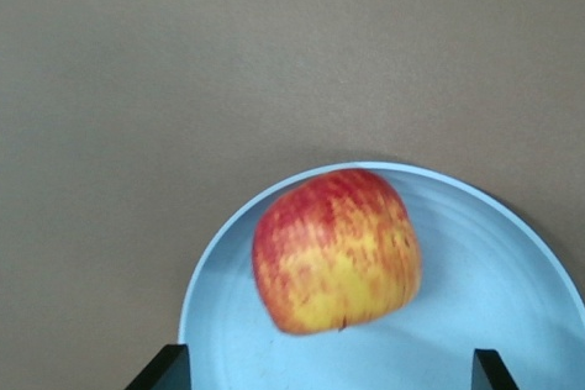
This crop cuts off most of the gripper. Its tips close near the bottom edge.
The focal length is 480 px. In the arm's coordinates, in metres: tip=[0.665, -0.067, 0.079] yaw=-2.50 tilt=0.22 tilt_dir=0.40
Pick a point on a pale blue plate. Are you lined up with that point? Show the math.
Pale blue plate: pixel (457, 389)
Where the gripper would land: (374, 314)
Gap right in the image ~ 0.040 m
Gap up in the image ~ -0.035 m
Image right, in the arm's axes = (cos(yaw), sin(yaw)) = (cos(-2.50), sin(-2.50)) = (-0.801, -0.598)
Image up, in the arm's axes = (-sin(yaw), cos(yaw)) = (0.598, -0.801)
Move = gap right * image right + gap up * image up = 0.040 * (-0.801, -0.598) + (-0.035) * (0.598, -0.801) = (-0.053, 0.004) m
Goal = tip + move = (0.665, -0.067) + (-0.053, 0.004) = (0.612, -0.063) m
Length of the move = sqrt((-0.053)**2 + 0.004**2) = 0.053 m
Lined up (within 0.02 m)? 0.053 >= 0.02, so no
